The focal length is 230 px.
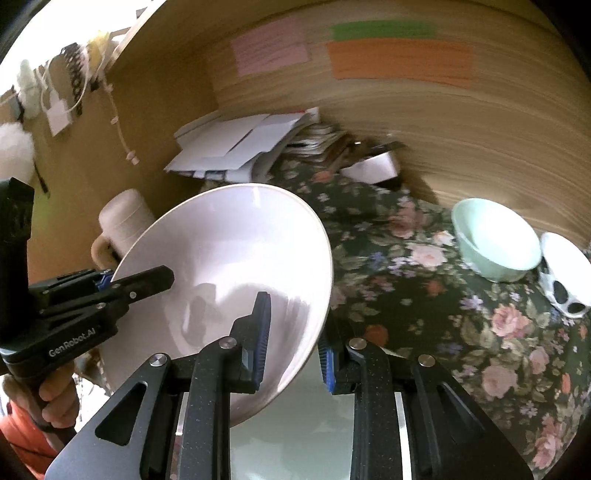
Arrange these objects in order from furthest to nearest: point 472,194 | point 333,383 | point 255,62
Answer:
1. point 255,62
2. point 472,194
3. point 333,383

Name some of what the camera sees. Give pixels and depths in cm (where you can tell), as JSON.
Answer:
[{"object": "large white bowl", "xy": [229, 240], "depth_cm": 15.7}, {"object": "floral tablecloth", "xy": [425, 295], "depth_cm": 20.4}, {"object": "cream mug", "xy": [126, 218], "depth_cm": 24.4}, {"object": "mint-green bowl", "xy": [495, 240]}]

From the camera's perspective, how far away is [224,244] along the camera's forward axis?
0.518 ft

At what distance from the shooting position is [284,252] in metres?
0.136

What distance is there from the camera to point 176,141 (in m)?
0.340

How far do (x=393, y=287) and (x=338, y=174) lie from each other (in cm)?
13.9

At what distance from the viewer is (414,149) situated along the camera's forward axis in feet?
0.874

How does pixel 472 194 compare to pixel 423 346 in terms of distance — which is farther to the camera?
pixel 472 194

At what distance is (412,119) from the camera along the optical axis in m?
0.238

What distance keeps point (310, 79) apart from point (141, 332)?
0.367 meters

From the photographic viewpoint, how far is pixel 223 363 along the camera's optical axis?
0.066 metres

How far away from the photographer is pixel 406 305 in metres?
0.202

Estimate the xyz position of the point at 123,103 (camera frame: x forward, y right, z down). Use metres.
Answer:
(0.234, -0.258, -0.220)

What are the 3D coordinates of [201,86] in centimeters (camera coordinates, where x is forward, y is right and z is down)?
(34.1, -17.0, -30.6)

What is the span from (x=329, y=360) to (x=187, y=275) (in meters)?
0.125

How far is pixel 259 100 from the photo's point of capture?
1.124 feet

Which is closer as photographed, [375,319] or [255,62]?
[375,319]

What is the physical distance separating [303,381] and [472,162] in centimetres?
33.3
